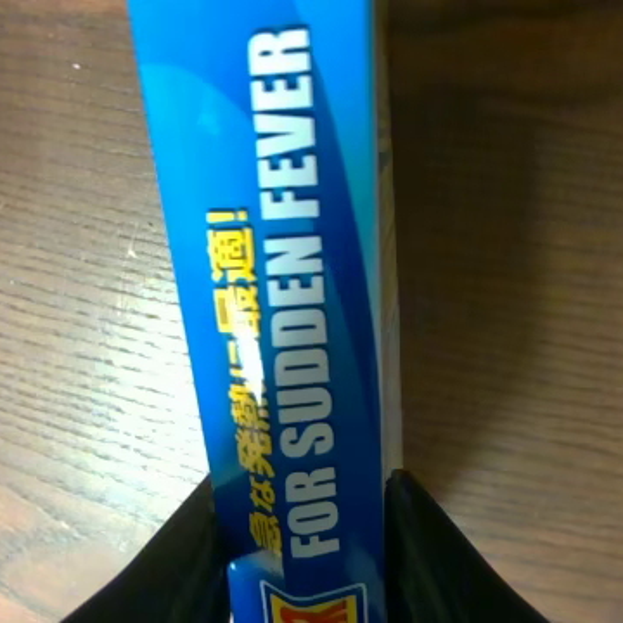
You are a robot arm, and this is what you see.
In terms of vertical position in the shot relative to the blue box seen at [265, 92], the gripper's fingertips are further down.
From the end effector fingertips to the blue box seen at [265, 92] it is 7 centimeters.
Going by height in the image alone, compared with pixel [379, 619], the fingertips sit higher.
